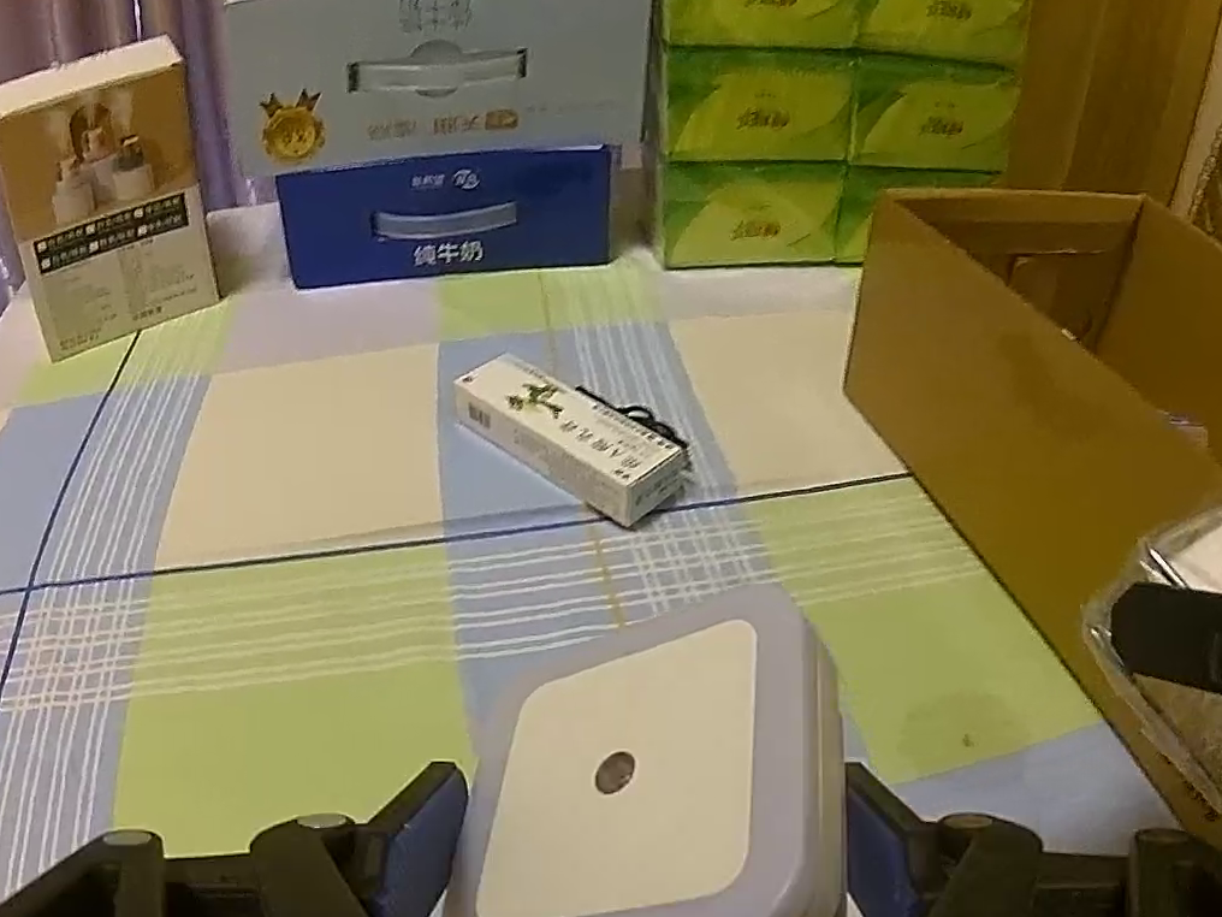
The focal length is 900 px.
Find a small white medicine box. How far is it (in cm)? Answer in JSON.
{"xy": [574, 433], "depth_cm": 43.0}
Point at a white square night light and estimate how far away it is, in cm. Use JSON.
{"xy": [646, 806], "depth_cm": 12.4}
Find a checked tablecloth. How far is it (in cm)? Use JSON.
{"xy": [237, 469], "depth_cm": 44.0}
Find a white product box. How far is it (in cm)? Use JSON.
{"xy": [105, 193], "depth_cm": 46.0}
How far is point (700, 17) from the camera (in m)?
0.492
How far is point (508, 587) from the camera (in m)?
0.393
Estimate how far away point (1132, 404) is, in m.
0.293
